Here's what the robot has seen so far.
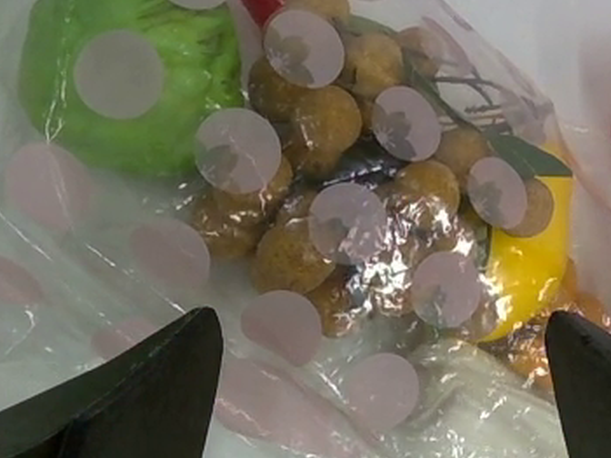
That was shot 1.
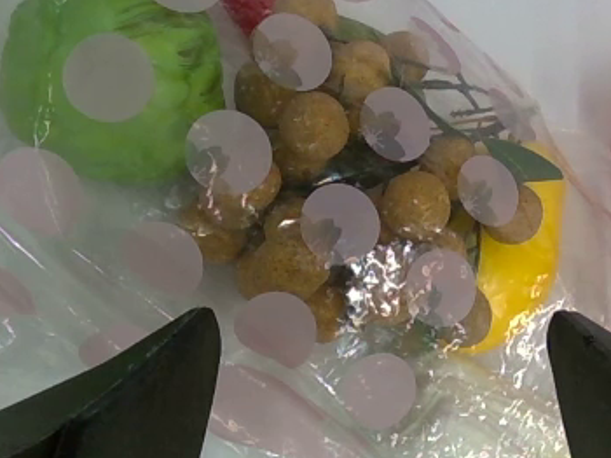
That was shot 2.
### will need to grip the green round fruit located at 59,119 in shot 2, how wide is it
The green round fruit located at 59,119 in shot 2 measures 2.6in across.

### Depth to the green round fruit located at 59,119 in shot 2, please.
Seen from the camera, the green round fruit located at 59,119 in shot 2 lies at a depth of 7.9in.

